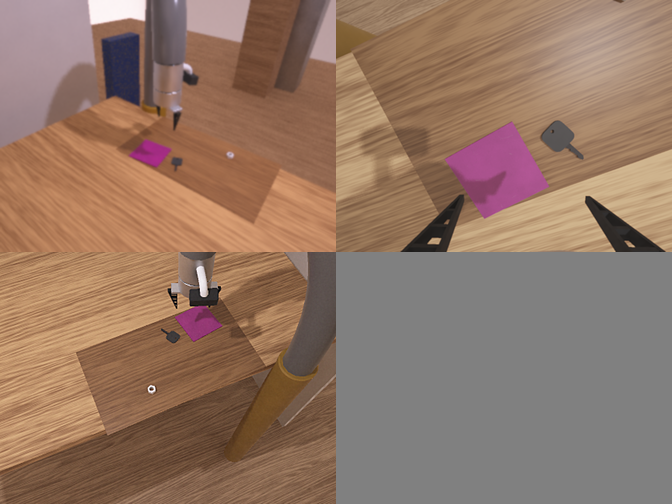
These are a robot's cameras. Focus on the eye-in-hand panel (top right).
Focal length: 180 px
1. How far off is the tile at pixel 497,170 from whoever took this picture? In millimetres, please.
Roughly 203 mm.
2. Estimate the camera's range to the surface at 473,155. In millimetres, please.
The depth is 200 mm.
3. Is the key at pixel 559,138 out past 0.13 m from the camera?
Yes
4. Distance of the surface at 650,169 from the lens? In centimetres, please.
The surface at 650,169 sits about 20.3 cm away.
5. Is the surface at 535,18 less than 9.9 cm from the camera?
No
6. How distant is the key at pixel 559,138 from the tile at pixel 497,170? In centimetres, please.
That's roughly 7.6 cm.
